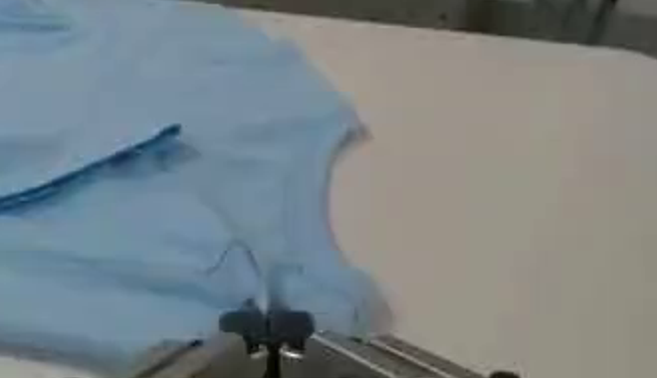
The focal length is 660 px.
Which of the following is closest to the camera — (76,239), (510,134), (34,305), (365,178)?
(34,305)

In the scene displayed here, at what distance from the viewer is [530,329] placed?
25.4cm

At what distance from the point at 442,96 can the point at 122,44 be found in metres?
0.22

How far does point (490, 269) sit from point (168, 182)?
147mm

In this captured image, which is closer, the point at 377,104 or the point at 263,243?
the point at 263,243

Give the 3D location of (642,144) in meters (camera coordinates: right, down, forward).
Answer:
(0.185, -0.027, 0.415)

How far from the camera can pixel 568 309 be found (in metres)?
0.27

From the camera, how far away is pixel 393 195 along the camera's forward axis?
32.0cm

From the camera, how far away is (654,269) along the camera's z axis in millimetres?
300

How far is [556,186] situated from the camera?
352 millimetres

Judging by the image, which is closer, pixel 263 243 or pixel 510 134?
pixel 263 243

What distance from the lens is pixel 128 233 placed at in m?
0.26

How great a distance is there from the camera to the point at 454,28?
4.781ft

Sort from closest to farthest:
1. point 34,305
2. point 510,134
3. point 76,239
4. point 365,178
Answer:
point 34,305
point 76,239
point 365,178
point 510,134

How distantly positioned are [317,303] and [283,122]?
15.0cm

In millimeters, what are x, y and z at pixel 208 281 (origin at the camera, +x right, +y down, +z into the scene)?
(-46, 35, 245)

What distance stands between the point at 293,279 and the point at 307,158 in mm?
97

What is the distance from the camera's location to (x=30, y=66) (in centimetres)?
39.1

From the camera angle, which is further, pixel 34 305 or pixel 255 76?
pixel 255 76

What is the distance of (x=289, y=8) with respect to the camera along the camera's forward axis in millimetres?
1420

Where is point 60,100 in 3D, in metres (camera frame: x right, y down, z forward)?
(-0.151, -0.050, 0.357)

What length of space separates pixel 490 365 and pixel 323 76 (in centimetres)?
24.8

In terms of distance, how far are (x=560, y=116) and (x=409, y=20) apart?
105.4cm
